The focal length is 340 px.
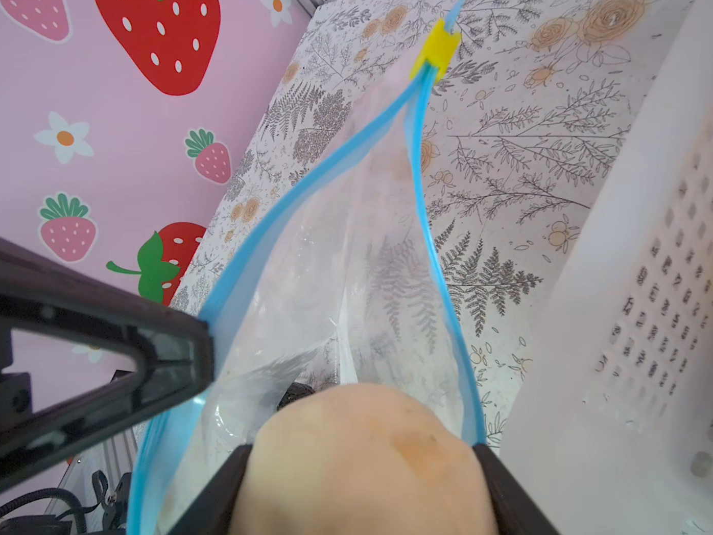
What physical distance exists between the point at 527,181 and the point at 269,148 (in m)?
0.408

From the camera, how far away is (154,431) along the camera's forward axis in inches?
3.45

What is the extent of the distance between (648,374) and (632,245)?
0.060m

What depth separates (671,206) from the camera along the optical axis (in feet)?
0.374

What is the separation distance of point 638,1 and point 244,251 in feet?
1.064

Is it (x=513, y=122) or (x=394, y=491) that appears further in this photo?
(x=513, y=122)

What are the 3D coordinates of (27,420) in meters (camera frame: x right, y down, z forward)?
(-0.071, 0.031, 0.076)

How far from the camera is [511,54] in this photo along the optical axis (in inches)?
11.73

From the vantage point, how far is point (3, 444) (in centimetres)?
7.1

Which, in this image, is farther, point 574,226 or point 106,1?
point 106,1

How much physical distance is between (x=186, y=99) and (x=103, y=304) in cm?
61.6

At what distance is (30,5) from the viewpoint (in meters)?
0.450

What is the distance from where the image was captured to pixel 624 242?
0.111 m

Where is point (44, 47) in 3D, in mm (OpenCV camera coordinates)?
(-411, -272, 467)

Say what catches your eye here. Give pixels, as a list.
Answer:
- crinkly transparent zip-top bag (357,248)
- small yellow slider (435,51)
- light blue zipper strip (271,238)

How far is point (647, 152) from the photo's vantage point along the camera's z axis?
0.114 metres

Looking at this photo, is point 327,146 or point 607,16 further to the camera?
point 327,146

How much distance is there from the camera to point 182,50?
561 mm
